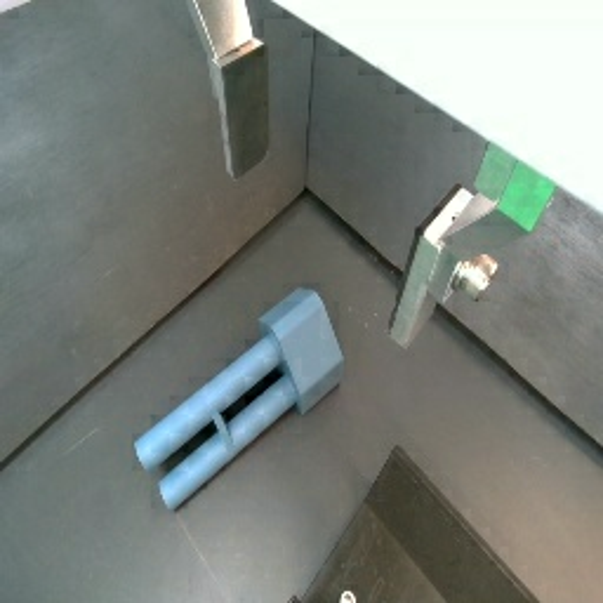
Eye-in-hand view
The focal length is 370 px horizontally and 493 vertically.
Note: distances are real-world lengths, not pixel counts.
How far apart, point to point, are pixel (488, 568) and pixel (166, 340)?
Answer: roughly 27.7 centimetres
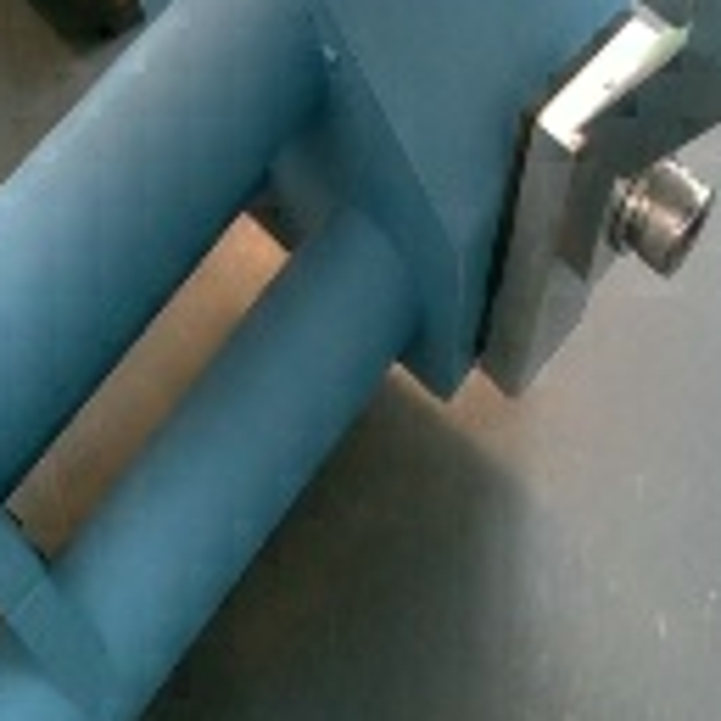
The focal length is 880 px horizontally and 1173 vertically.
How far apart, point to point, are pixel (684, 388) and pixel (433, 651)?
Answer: roughly 6.7 centimetres
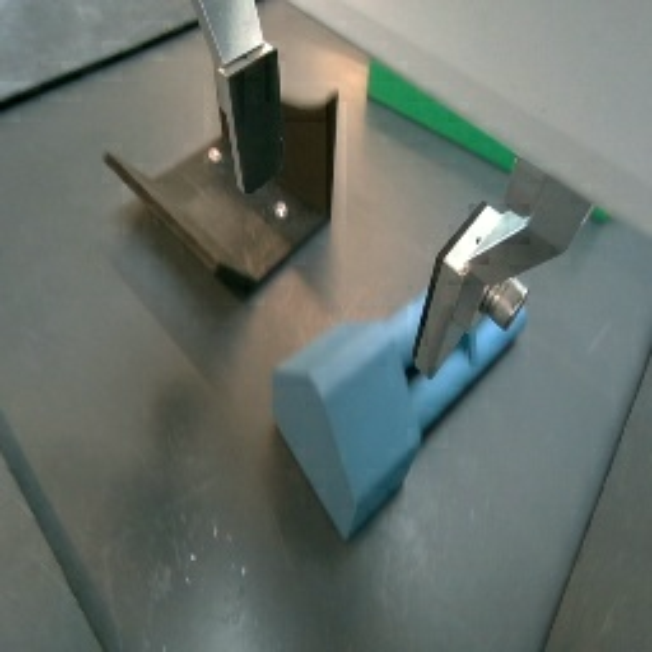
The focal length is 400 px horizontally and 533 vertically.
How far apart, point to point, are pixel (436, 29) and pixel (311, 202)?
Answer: roughly 23.4 centimetres
